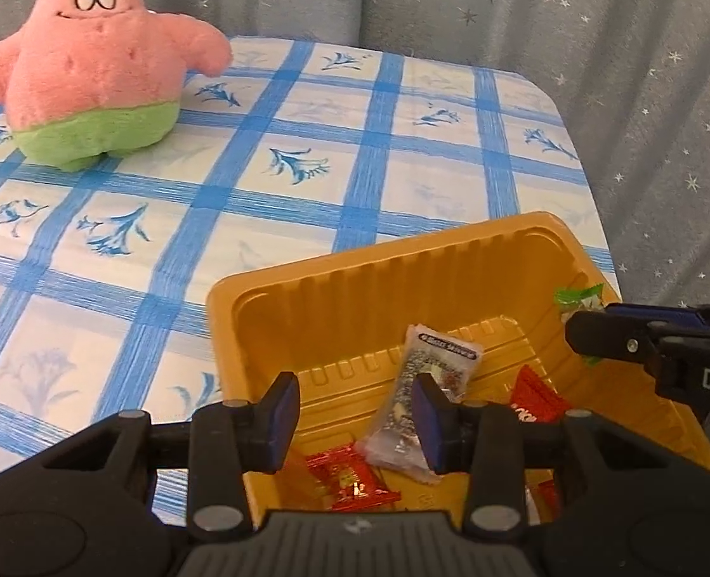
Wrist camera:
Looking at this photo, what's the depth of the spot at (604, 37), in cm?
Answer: 53.0 cm.
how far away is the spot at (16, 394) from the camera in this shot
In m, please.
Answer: I'd say 0.242 m.
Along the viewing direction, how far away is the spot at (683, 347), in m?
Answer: Roughly 0.118 m.
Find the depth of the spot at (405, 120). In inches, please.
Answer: 17.9 in from the camera.
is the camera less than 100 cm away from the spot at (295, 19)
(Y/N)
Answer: Y
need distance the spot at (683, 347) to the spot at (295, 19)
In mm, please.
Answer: I'd say 587 mm.
